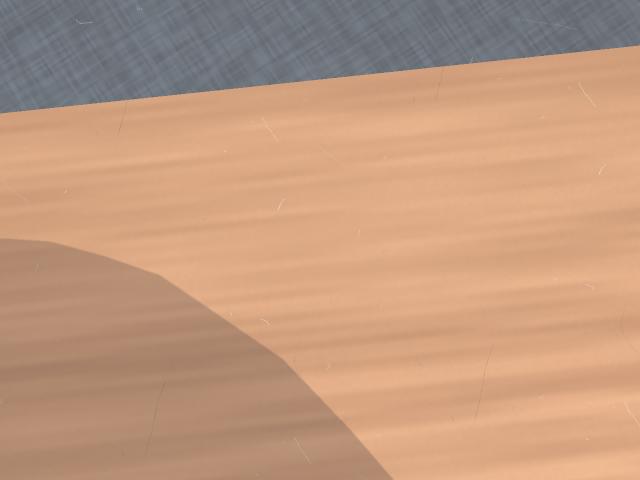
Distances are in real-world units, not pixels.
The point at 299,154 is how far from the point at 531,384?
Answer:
around 5.3 centimeters
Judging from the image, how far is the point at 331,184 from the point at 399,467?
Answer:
around 4.7 centimeters
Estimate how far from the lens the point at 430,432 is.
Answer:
around 20.9 centimeters
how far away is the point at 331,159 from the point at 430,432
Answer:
around 4.8 centimeters
